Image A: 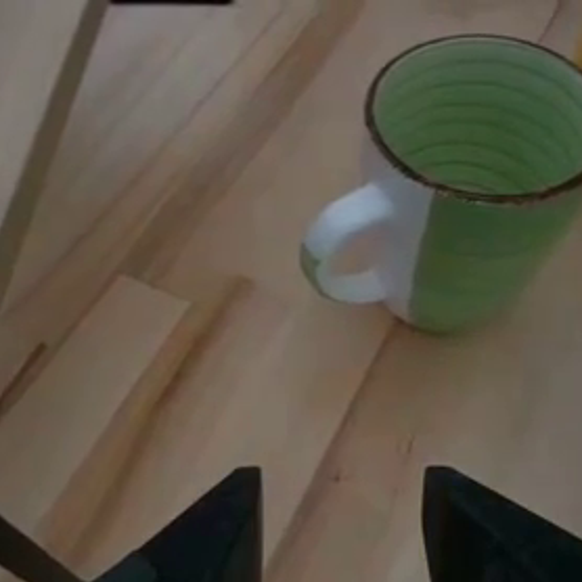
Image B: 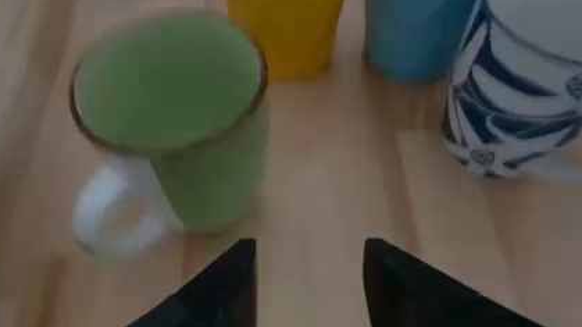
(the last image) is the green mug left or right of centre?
left
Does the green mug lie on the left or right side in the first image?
right
